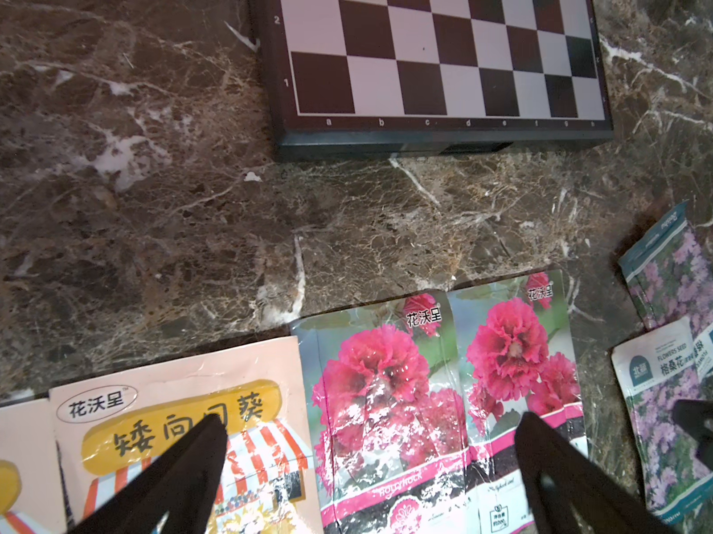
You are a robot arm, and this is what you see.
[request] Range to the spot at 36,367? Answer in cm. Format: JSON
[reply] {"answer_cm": 14.3}
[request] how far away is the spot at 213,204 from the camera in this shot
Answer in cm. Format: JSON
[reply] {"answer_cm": 17.0}
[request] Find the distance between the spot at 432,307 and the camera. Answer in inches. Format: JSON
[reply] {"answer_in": 8.2}
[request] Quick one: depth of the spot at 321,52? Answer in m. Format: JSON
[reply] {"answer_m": 0.163}
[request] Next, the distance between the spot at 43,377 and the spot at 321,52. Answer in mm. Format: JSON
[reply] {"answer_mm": 202}
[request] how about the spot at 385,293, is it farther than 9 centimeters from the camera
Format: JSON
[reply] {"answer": true}
